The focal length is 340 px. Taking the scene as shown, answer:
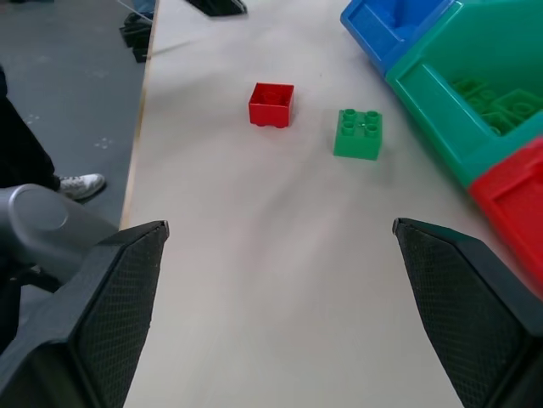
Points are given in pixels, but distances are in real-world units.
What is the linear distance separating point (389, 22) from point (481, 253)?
0.338 m

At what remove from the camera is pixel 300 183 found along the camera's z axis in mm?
242

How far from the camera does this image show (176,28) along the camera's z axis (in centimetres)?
39.6

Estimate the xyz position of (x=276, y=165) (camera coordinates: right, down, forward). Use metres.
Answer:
(0.007, -0.028, 0.253)

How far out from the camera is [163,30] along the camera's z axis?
0.394m

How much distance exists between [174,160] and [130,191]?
4.0 centimetres

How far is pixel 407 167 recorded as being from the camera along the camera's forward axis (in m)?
0.246

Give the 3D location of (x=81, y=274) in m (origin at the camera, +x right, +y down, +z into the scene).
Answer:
(-0.036, 0.014, 0.066)

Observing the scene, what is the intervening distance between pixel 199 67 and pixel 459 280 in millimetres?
326

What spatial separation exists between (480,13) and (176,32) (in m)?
0.307

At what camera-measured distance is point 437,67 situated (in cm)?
25.4

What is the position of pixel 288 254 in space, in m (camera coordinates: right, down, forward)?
(0.013, 0.032, 0.208)

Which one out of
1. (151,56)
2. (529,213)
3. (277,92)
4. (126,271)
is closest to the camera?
(126,271)

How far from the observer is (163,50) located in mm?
364

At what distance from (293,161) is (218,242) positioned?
0.285 ft

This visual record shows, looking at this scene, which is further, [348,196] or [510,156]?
[348,196]

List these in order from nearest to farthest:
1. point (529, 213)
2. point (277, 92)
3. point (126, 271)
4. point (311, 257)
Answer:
point (126, 271) < point (529, 213) < point (311, 257) < point (277, 92)

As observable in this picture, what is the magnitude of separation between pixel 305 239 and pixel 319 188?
0.143 feet

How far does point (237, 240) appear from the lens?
0.705 ft

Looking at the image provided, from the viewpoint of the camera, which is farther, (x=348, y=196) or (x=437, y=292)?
(x=348, y=196)

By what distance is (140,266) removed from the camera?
0.081m

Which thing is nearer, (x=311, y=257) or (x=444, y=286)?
(x=444, y=286)

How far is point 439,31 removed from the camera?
0.764 ft
